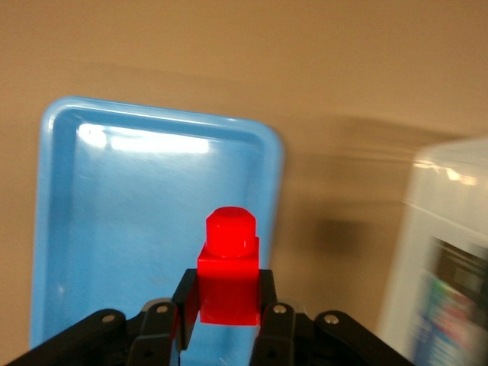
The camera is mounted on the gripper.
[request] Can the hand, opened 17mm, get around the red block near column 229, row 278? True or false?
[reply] False.
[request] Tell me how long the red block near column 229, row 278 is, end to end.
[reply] ~61mm.
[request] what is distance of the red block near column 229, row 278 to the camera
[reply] ~146mm.
